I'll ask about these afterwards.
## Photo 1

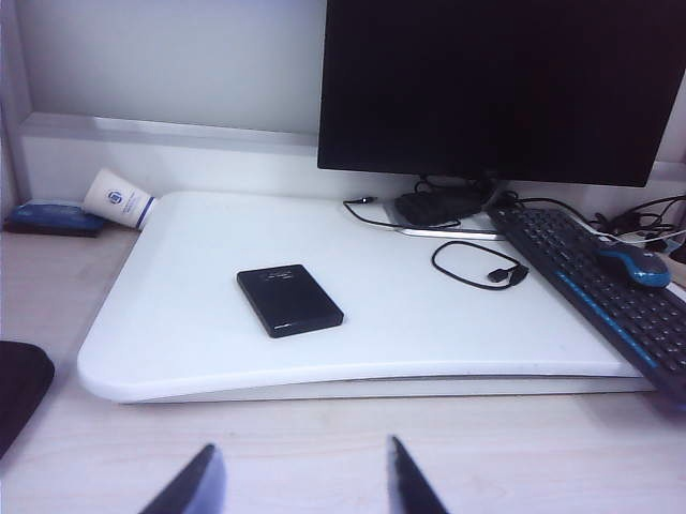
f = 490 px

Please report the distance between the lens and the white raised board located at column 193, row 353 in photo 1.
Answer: 44.1 centimeters
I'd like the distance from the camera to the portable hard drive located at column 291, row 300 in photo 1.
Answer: 51.8 centimeters
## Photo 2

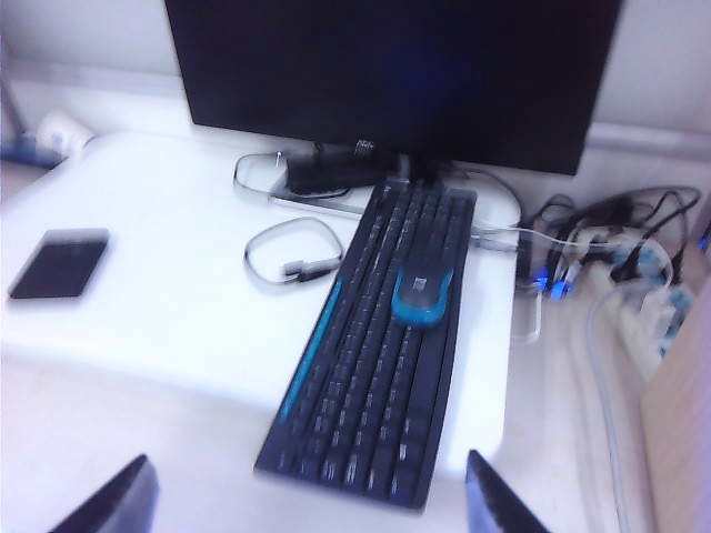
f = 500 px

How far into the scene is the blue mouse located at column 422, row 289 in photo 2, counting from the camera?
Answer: 51.2 centimeters
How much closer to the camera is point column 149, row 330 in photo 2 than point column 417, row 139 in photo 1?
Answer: 17.7 centimeters
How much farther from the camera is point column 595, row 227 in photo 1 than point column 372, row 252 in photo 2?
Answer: 30.5 centimeters
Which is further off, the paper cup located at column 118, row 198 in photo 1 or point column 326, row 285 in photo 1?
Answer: The paper cup located at column 118, row 198 in photo 1
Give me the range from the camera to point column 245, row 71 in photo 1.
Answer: 76.1 centimeters
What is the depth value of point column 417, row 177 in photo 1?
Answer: 84.5 centimeters
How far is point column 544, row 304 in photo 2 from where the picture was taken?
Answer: 66.2 centimeters
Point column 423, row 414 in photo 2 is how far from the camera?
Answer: 44.7 centimeters
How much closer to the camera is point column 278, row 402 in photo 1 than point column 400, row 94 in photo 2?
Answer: 14.5 centimeters
